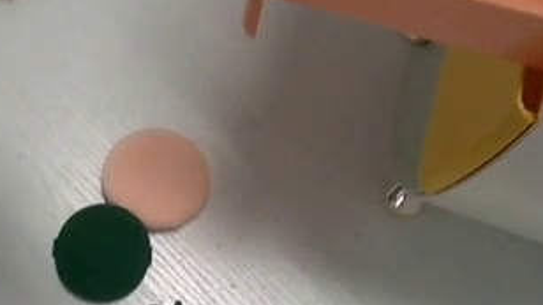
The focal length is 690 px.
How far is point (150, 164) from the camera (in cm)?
39.5
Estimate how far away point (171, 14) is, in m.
0.425
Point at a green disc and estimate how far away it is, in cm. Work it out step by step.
Location: (103, 249)
Opposite edges: (79, 297), (123, 211)
Size in pixels = √((123 − 79)² + (297 − 211)²) = 97 px
Actual size ≈ 5.3 cm
Distance = focal length × actual size ÷ size in pixels = 690 × 5.3 ÷ 97 = 37.7 cm
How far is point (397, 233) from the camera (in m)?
0.406
